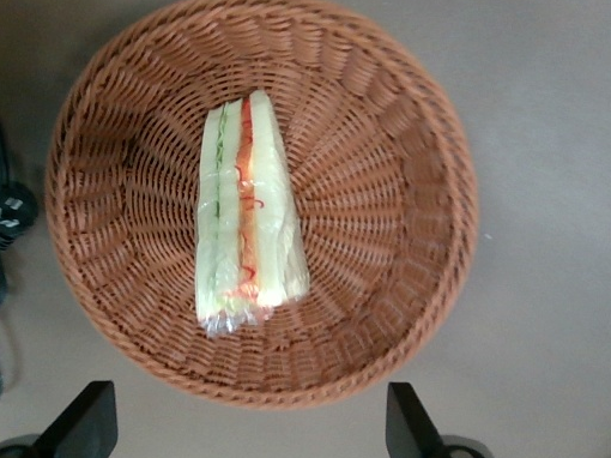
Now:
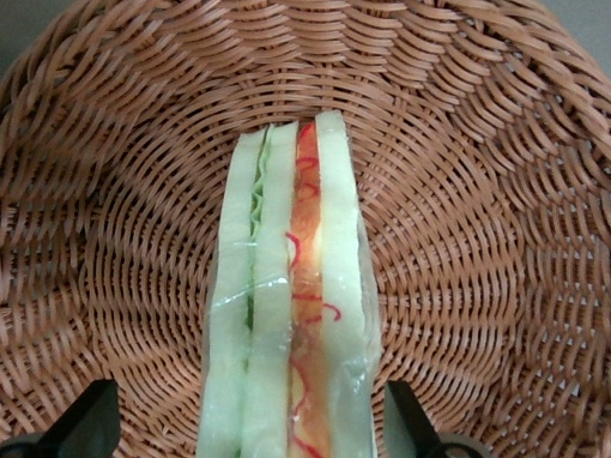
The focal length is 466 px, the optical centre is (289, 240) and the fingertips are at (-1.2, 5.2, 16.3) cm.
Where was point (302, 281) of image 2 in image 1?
[244, 190]
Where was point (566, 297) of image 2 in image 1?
[424, 190]
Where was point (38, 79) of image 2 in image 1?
[88, 95]
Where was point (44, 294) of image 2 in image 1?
[105, 225]
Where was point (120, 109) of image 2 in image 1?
[135, 104]
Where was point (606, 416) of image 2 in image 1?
[445, 257]
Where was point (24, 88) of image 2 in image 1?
[80, 101]
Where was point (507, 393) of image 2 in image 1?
[403, 257]
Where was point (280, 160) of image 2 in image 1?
[232, 124]
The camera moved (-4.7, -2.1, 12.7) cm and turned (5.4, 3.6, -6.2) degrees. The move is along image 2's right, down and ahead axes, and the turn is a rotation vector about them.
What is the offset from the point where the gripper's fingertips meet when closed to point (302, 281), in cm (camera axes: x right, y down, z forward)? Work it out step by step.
Match in image 1: (244, 190)
Lens distortion: small
Corrected for the turn = (244, 190) rotated by (-5.4, -3.6, 6.2) degrees = (218, 228)
Disparity in x = 218 - 302 = -84 px
Pixels from centre = 218 - 289 = -71 px
Depth = (focal length * move right - pixels from centre * move ahead) / disparity = (466 * (-4.7) - (-71) * 12.7) / (-84) = (-2190.2 - (-901.7)) / (-84) = -1288.5 / (-84) = 15.3 cm
Right of the camera = (x - centre x) * depth / focal length = (302 - 289) * 15.3 / 466 = 0.4 cm
Down from the camera = (y - centre y) * depth / focal length = (281 - 240) * 15.3 / 466 = 1.3 cm
Offset = (right, down, depth) - fingertips = (0.4, 1.3, 15.3) - (-1.2, 5.2, 16.3) = (1.6, -3.9, -1.0) cm
Between the fingers? no
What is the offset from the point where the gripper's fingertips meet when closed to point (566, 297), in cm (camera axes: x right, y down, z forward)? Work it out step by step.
Match in image 1: (424, 190)
Lens distortion: small
Corrected for the turn = (424, 190) rotated by (-5.4, -3.6, 6.2) degrees = (394, 247)
Disparity in x = 394 - 566 = -172 px
Pixels from centre = 394 - 289 = 105 px
Depth = (focal length * move right - pixels from centre * move ahead) / disparity = (466 * (-4.7) - 105 * 12.7) / (-172) = (-2190.2 - 1333.5) / (-172) = -3523.7 / (-172) = 20.5 cm
Right of the camera = (x - centre x) * depth / focal length = (566 - 289) * 20.5 / 466 = 12.2 cm
Down from the camera = (y - centre y) * depth / focal length = (297 - 240) * 20.5 / 466 = 2.5 cm
Offset = (right, down, depth) - fingertips = (12.2, 2.5, 20.5) - (-1.2, 5.2, 16.3) = (13.4, -2.7, 4.2) cm
Between the fingers? no
